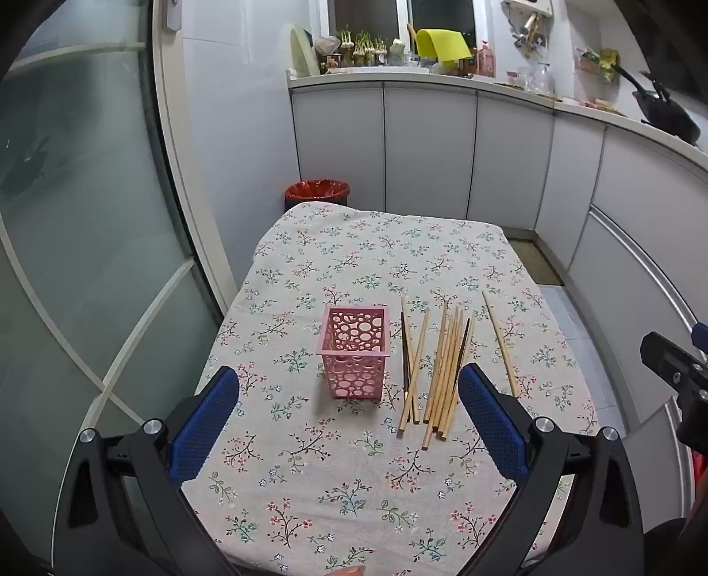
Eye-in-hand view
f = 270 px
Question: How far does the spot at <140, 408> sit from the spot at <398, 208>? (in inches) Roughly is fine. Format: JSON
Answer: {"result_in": 49}

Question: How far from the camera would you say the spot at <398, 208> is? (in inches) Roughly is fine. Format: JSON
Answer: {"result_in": 49}

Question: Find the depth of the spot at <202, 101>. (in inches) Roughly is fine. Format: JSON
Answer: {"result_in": 18}

